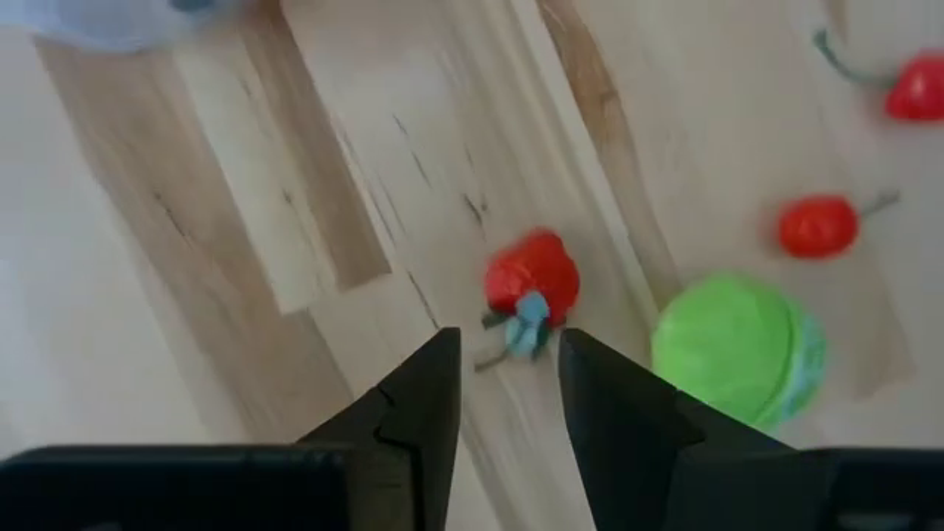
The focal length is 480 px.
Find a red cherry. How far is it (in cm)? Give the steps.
Pixel: (820, 216)
Edge pixels: (819, 195), (819, 258)
Span in pixels = 258 - 195 = 63 px
Real span ≈ 2.2 cm
Depth = focal length × real span / span in pixels = 480 × 2.2 / 63 = 16.8 cm
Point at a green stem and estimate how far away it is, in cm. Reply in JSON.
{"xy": [860, 78], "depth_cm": 18.3}
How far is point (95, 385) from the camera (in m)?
0.18
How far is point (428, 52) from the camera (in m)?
0.17
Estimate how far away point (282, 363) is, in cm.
17.8
